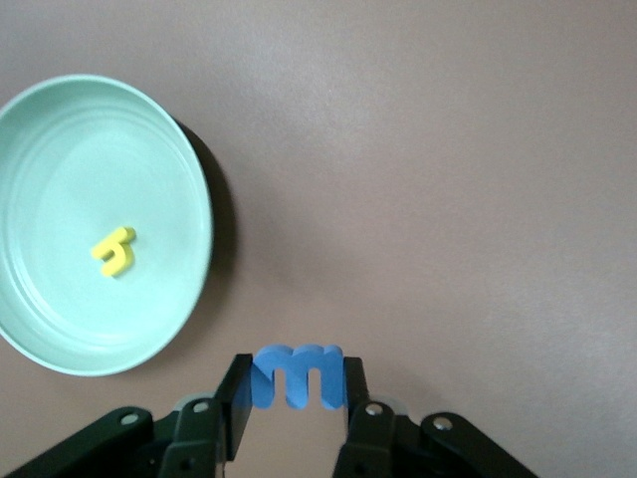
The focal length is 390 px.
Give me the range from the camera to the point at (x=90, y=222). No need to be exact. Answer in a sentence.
The picture puts the point at (x=90, y=222) at a depth of 281 mm.

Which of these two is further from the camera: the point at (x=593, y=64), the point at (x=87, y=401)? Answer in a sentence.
Of the point at (x=593, y=64) and the point at (x=87, y=401), the more distant from the viewpoint is the point at (x=87, y=401).

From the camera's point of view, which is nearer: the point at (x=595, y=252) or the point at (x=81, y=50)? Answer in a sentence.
Of the point at (x=595, y=252) and the point at (x=81, y=50), the shallower in depth is the point at (x=595, y=252).

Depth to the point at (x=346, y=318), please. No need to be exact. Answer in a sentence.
The scene depth at the point at (x=346, y=318) is 247 mm.

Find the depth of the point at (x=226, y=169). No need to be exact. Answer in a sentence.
Seen from the camera, the point at (x=226, y=169) lies at a depth of 260 mm.

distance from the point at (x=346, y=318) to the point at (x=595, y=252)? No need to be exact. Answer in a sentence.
A string stretched from the point at (x=346, y=318) to the point at (x=595, y=252) would measure 148 mm.

